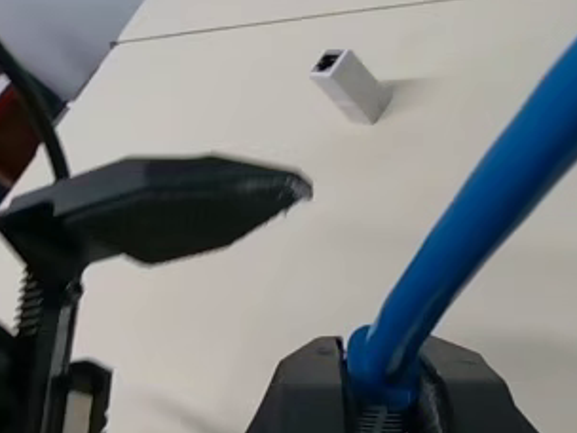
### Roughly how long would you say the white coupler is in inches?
1.5 inches.

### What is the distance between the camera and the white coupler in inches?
13.0 inches.

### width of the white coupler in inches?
0.9 inches.

